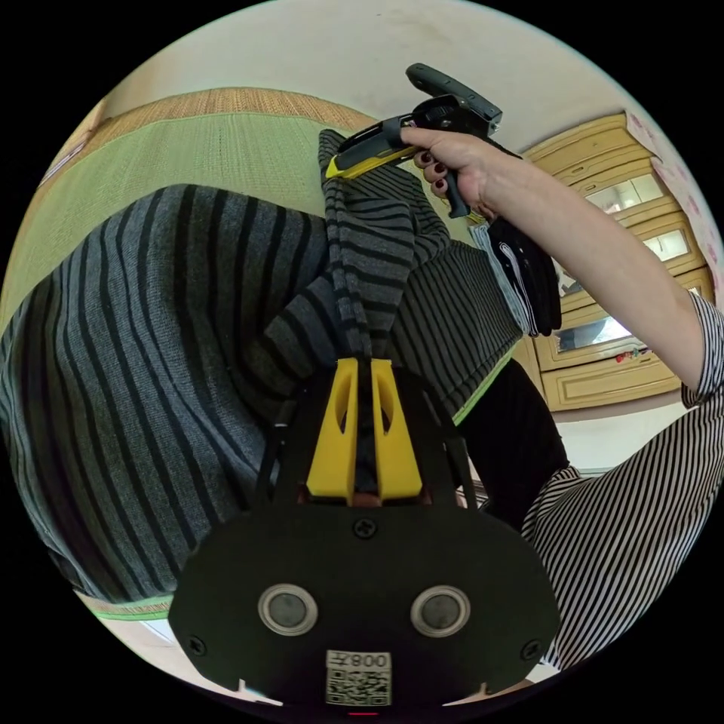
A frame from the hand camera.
whats closer to the camera the point at (418, 423) or the point at (488, 377)
Tell me briefly.
Answer:
The point at (418, 423).
The point at (311, 262) or the point at (258, 397): which one is nearer the camera? Answer in a sentence.
Answer:
It looks like the point at (258, 397) is nearer.
How long would a straight line from the point at (418, 423) to the point at (495, 379) be? Answer in metres. Tell me briefly.
Answer:
Straight line: 0.452 m.
what depth is the point at (182, 311) at
Answer in metres. Tell me briefly.
Answer:
Maybe 0.096 m.
So how far away from us is the point at (465, 274) in this picture? Answer in metres. Tell me briefly.
Answer:
Maybe 0.406 m.
